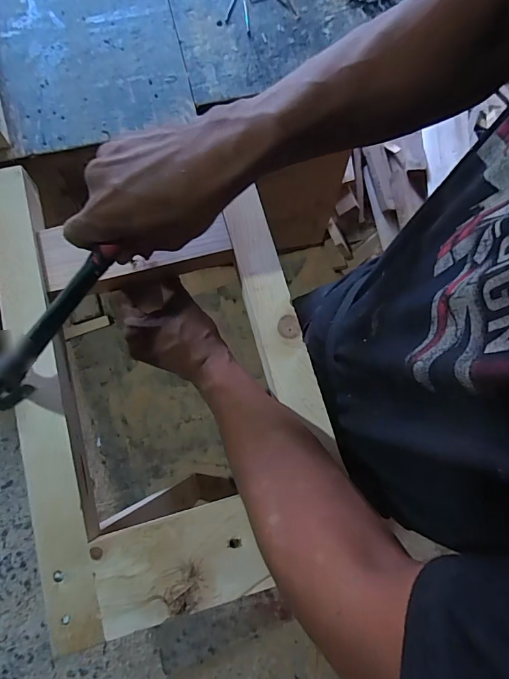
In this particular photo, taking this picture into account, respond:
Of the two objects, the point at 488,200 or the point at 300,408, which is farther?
the point at 300,408

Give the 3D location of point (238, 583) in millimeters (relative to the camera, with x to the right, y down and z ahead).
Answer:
(-13, 195, 306)

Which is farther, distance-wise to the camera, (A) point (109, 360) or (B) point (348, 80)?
(A) point (109, 360)

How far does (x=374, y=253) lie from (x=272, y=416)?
1222 mm

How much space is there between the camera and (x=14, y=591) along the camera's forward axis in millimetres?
1105

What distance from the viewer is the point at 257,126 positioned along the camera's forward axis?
0.27m

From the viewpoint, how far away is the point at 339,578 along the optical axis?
197 millimetres

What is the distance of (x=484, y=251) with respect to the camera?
199 millimetres

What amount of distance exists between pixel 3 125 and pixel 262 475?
726mm

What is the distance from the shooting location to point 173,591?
0.30 meters

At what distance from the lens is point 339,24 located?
778 mm

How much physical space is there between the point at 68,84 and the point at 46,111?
67mm

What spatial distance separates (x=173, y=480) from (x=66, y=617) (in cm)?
98.4

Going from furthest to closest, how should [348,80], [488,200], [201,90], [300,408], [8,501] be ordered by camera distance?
[8,501], [201,90], [300,408], [348,80], [488,200]

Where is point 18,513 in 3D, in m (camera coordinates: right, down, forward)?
(-0.729, 0.539, 1.181)

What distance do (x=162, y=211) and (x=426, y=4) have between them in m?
0.22

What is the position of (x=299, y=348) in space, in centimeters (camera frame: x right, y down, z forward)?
(4.1, 0.9, 36.6)

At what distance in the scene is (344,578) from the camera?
0.644ft

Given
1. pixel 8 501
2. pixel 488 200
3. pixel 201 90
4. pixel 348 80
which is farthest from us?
pixel 8 501

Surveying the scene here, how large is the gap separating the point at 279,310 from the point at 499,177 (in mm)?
198

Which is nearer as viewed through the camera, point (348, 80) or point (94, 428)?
point (348, 80)

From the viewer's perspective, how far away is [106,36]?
74.9 centimetres

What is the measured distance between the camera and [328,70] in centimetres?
28.0
